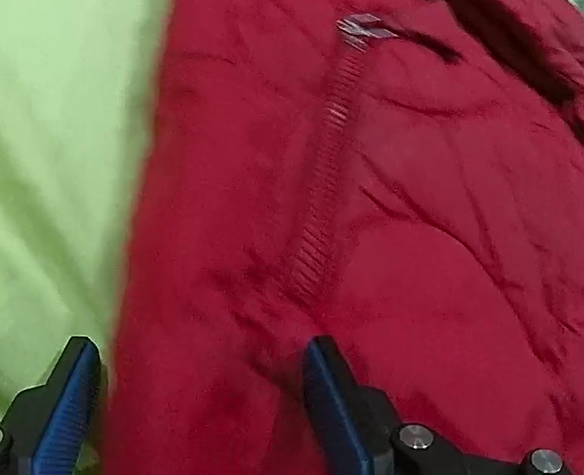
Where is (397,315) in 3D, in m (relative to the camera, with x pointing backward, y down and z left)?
(-0.166, 0.028, -0.039)

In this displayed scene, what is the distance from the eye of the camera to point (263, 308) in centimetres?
13.4

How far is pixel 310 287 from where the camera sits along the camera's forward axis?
0.150 m

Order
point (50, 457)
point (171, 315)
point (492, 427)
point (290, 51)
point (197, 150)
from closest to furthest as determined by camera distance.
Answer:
point (50, 457), point (171, 315), point (197, 150), point (492, 427), point (290, 51)

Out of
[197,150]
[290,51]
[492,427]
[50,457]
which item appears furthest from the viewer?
[290,51]

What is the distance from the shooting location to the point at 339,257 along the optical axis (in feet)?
0.532

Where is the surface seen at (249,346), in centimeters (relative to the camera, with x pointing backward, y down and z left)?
(-12.6, 3.0, 1.1)

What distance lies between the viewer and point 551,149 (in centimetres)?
30.1

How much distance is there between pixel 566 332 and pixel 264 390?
21.2 cm

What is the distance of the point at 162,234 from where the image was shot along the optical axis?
126 mm

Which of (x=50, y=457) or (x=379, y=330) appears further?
(x=379, y=330)

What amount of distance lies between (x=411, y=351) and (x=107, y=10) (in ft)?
0.636

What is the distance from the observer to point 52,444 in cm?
7.2

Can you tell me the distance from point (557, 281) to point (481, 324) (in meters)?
0.098

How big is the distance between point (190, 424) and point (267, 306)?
4.3 centimetres

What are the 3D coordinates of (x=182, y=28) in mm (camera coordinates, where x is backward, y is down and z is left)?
(-164, -81, 40)

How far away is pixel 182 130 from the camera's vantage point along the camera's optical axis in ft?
0.471

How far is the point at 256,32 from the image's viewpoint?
0.184 meters

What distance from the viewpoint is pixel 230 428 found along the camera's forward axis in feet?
0.370

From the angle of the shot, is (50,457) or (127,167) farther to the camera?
(127,167)

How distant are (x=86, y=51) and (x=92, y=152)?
0.052 meters

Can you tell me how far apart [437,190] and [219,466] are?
15.2 cm

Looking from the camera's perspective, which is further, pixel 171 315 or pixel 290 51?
pixel 290 51
